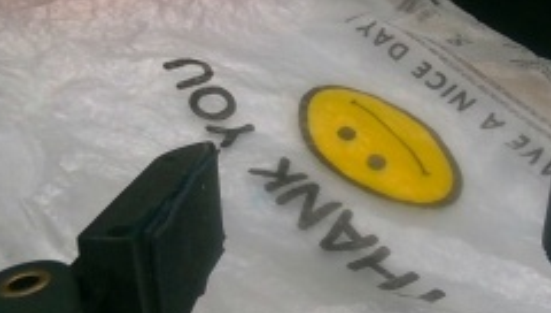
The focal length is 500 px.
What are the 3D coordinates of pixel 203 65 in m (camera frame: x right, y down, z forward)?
(-0.049, -0.064, 0.361)

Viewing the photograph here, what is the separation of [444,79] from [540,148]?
0.284 ft

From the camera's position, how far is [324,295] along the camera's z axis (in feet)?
0.718

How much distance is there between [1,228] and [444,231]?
0.685 ft

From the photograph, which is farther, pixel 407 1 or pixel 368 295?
pixel 407 1

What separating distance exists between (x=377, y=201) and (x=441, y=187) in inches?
1.86

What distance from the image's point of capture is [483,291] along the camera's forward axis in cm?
23.3

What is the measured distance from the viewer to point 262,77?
0.360m

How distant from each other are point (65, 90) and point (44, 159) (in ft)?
0.210

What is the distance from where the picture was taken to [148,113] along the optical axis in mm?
305

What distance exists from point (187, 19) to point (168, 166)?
34.1 centimetres

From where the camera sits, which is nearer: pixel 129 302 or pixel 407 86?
pixel 129 302

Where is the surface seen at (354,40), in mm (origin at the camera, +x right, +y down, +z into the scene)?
(66, -95, 405)

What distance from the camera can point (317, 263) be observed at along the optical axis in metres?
0.233

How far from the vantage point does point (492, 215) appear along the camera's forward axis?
0.909 ft

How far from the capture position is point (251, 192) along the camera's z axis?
264 mm

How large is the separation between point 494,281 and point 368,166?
0.097 metres

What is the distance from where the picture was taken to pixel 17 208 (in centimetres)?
23.6

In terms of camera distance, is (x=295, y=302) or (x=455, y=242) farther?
(x=455, y=242)

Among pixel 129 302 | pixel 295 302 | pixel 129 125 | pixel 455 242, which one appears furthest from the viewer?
pixel 129 125

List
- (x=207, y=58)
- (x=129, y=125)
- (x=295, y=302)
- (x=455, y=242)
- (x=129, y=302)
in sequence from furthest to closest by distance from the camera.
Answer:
1. (x=207, y=58)
2. (x=129, y=125)
3. (x=455, y=242)
4. (x=295, y=302)
5. (x=129, y=302)

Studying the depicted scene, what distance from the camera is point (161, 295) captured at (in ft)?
0.239

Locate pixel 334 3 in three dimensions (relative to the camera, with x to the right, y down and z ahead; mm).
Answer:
(52, -132, 431)
